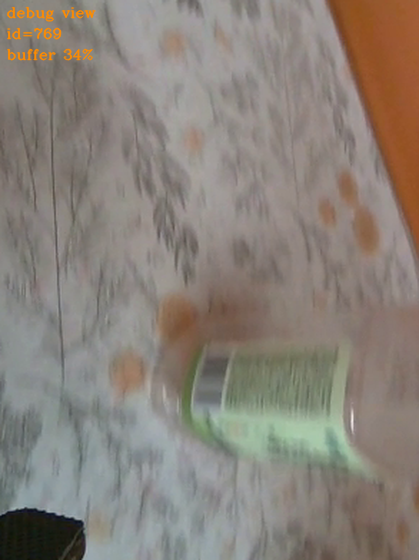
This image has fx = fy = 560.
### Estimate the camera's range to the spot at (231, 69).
34.9 cm

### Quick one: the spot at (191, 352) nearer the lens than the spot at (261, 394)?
No

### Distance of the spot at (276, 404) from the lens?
22.0 cm

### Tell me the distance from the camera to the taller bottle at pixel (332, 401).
20.2 cm

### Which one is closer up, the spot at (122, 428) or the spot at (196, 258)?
The spot at (122, 428)

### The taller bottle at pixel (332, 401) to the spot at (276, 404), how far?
2.6 cm

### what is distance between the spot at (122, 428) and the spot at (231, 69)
22.5 cm

